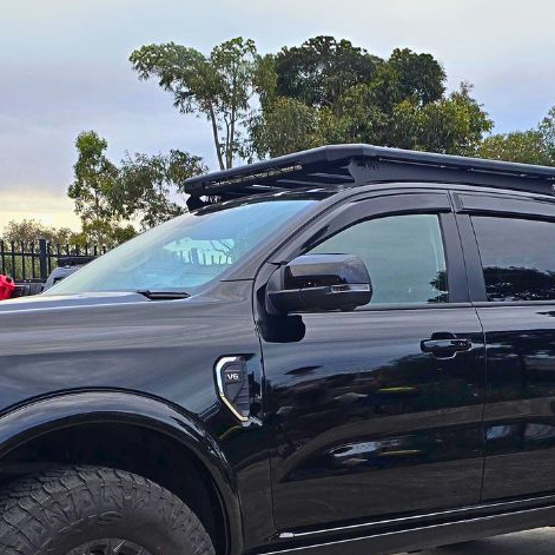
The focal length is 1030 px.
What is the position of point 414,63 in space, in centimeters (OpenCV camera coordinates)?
(434, -681, 3346)

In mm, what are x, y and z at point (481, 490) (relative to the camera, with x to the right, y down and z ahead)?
(783, 822, 3940)

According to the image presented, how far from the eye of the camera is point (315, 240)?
372cm

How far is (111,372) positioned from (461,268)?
165cm

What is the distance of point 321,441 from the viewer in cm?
343

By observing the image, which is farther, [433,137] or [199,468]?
[433,137]

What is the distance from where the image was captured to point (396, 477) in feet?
12.0

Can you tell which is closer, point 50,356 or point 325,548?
point 50,356

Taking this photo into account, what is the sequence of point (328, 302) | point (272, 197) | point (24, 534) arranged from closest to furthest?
point (24, 534), point (328, 302), point (272, 197)

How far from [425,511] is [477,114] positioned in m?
28.8

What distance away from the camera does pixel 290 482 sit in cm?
337

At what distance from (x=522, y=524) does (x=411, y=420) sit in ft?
2.73

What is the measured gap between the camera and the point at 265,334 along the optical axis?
3.41 metres

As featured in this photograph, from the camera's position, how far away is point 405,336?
3.74m

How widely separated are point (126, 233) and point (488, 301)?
2403 cm

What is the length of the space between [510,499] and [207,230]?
5.27 feet

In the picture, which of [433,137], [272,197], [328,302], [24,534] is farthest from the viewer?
[433,137]

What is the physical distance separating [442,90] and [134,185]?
12003 mm

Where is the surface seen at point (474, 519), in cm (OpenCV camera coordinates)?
(76, 93, 395)

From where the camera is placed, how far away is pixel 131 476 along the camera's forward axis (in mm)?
3019

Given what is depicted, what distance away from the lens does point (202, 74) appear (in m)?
26.9

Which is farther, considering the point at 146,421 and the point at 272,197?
the point at 272,197

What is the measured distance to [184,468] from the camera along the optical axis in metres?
3.32
